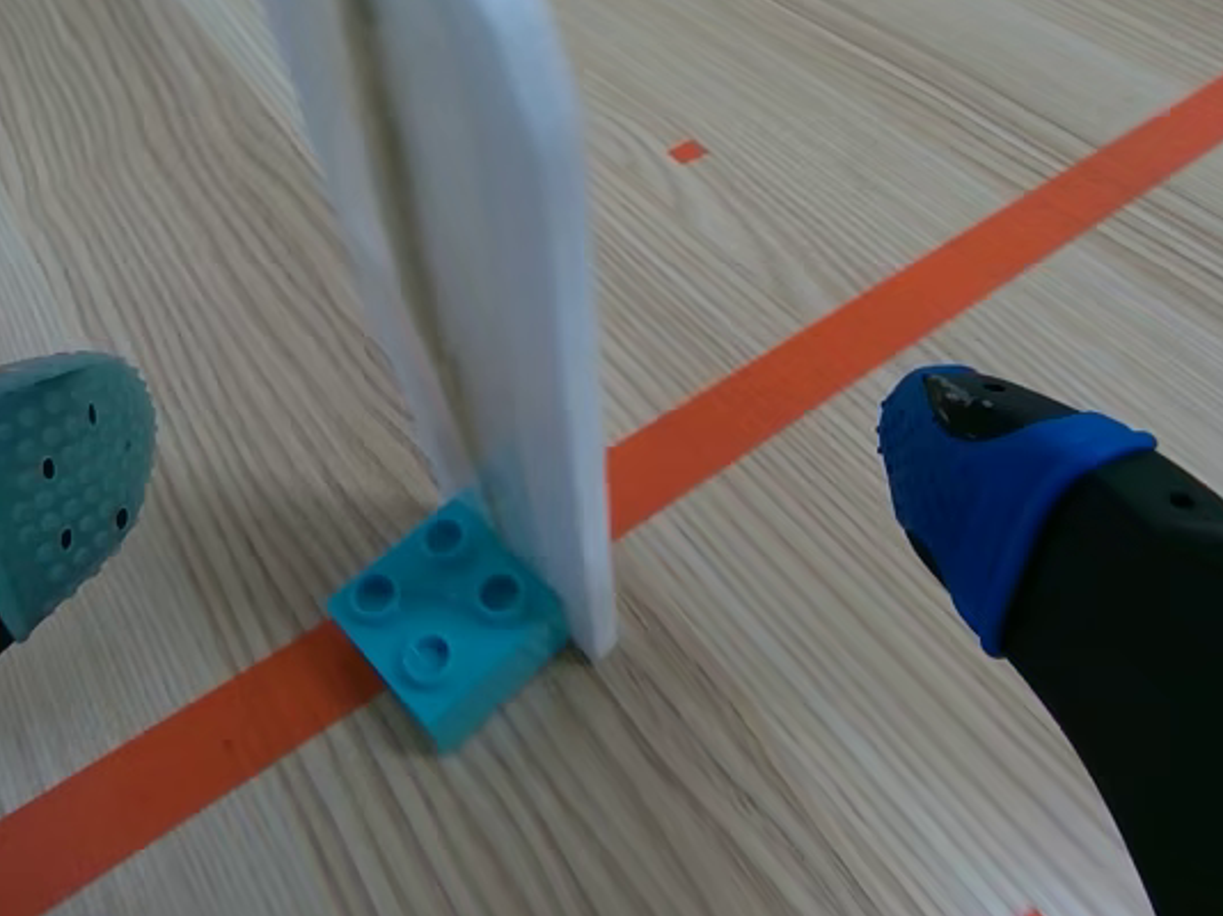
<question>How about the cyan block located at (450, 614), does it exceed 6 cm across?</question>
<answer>no</answer>
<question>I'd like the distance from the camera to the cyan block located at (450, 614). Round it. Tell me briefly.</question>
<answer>From the viewpoint of this photo, the cyan block located at (450, 614) is 16 cm away.</answer>
